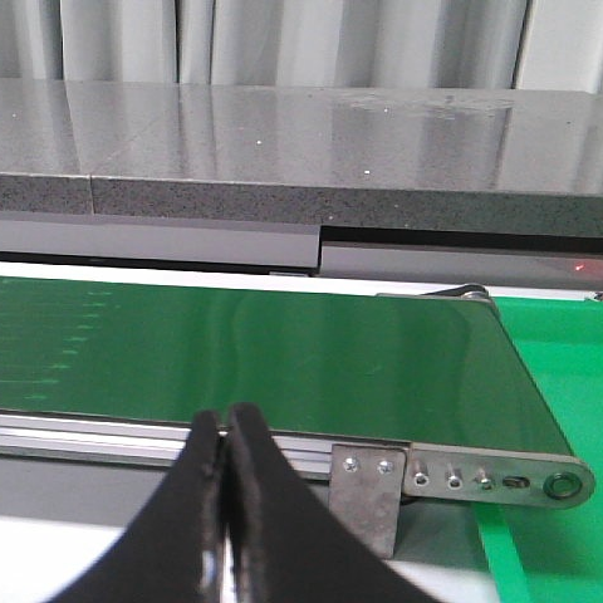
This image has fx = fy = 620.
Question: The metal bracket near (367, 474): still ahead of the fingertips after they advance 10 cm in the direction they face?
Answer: yes

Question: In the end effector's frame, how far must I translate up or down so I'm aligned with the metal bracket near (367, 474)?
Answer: 11.6 cm down

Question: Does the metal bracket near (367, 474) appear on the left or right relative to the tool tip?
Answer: right

